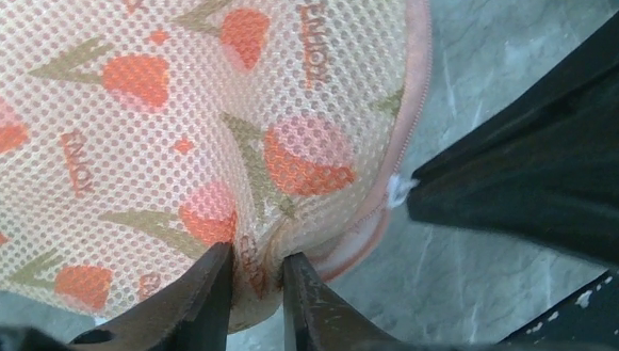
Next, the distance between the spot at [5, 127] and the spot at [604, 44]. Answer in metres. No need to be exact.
0.16
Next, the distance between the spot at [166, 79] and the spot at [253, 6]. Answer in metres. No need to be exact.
0.04
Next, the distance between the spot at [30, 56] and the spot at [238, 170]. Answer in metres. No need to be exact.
0.08
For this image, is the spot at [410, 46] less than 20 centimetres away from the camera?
yes
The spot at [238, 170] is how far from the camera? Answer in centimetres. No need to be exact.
14
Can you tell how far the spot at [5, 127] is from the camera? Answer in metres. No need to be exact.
0.14
